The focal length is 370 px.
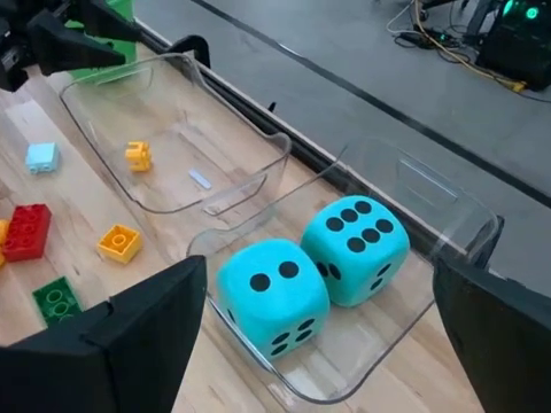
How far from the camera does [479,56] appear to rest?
105.97 inches

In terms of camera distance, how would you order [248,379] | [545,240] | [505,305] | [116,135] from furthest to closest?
[545,240] > [116,135] > [248,379] > [505,305]

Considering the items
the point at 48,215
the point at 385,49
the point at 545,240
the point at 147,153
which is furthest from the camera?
the point at 385,49

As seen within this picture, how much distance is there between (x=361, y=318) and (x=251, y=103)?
1.237 feet

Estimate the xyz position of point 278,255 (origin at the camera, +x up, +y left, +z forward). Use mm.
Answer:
(-43, -3, 331)

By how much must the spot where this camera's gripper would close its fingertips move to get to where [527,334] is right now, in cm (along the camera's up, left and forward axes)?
(-0.6, -3.4, -4.0)

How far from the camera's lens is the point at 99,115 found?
1.914ft

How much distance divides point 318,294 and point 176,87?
476 millimetres

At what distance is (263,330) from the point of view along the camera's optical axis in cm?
29.4

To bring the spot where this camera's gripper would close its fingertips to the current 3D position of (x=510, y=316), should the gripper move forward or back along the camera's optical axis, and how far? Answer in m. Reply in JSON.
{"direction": "back", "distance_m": 0.035}

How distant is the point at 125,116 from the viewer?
23.02 inches

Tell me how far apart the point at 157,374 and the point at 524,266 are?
1826 millimetres

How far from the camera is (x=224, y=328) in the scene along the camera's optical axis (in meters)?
0.372

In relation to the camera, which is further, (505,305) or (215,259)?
(215,259)

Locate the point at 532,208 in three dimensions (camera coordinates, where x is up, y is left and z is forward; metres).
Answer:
(-0.008, -1.251, 1.761)

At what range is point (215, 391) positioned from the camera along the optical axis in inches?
13.14

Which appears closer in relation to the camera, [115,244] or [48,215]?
[115,244]

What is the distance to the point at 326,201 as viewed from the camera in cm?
48.8

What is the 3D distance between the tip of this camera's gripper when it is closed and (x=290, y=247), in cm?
23.0

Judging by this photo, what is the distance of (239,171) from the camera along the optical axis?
20.31 inches

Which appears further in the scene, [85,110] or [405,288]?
[85,110]

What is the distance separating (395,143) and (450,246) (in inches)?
68.52

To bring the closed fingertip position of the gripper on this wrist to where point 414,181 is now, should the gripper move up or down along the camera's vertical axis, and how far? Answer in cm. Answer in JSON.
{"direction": "up", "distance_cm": 4.6}

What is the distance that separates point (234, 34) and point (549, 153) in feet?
7.417

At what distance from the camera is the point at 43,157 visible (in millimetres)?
493

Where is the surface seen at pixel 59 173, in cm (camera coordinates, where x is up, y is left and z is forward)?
(4.3, 28.5, 49.8)

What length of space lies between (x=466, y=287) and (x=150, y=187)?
455 millimetres
